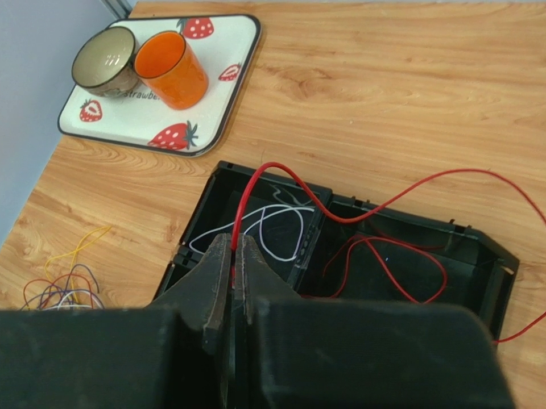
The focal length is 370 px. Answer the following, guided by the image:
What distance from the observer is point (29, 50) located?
608mm

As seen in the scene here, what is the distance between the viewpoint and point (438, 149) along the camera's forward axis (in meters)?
0.449

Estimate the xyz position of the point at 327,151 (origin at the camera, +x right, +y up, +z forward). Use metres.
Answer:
(0.069, 0.069, 0.488)

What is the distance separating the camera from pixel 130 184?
0.561m

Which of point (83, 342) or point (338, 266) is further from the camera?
point (338, 266)

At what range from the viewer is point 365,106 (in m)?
0.496

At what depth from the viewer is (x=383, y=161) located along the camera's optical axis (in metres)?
0.462

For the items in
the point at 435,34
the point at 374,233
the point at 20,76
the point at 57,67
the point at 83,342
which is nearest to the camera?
the point at 83,342

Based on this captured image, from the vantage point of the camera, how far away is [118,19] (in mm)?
754

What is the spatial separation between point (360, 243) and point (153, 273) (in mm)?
276

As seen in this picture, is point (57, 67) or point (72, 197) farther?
point (57, 67)

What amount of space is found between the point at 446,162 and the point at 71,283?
53.7 centimetres

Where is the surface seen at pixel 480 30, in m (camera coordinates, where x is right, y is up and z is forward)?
(0.259, 0.219, 0.488)

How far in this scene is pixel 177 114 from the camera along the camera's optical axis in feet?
1.904

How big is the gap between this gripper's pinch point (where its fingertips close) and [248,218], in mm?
330

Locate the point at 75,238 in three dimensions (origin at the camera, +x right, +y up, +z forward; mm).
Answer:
(-315, -55, 554)

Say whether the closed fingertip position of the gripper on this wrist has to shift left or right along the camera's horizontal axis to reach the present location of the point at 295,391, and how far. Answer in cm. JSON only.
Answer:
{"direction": "right", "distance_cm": 1.9}

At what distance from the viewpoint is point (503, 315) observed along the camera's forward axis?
13.59 inches

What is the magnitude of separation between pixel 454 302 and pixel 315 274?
0.138 m

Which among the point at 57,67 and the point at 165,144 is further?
the point at 57,67

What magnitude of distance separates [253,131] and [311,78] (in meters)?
0.113

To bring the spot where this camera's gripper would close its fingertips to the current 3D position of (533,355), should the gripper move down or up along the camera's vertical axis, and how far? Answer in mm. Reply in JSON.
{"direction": "down", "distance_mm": 121}

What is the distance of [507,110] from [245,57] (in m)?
0.355

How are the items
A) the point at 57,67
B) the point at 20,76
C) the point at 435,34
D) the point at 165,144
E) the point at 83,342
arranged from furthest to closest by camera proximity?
1. the point at 57,67
2. the point at 20,76
3. the point at 165,144
4. the point at 435,34
5. the point at 83,342

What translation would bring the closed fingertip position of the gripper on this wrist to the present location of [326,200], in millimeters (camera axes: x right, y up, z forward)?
(69, 20, 223)

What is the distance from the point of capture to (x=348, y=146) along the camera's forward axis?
0.482 m
